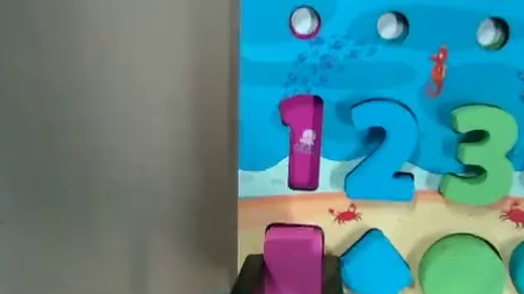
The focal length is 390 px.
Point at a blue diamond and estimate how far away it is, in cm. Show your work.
Pixel: (374, 266)
Edge pixels: (350, 289), (397, 250)
Size in pixels = √((397 - 350)² + (289 - 250)²) = 61 px
True size ≈ 2.7 cm
Depth = focal length · true size / size in pixels = 390 · 2.7 / 61 = 17.3 cm
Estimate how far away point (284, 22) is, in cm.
15.6
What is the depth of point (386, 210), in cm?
16.9
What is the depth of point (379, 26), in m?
0.16
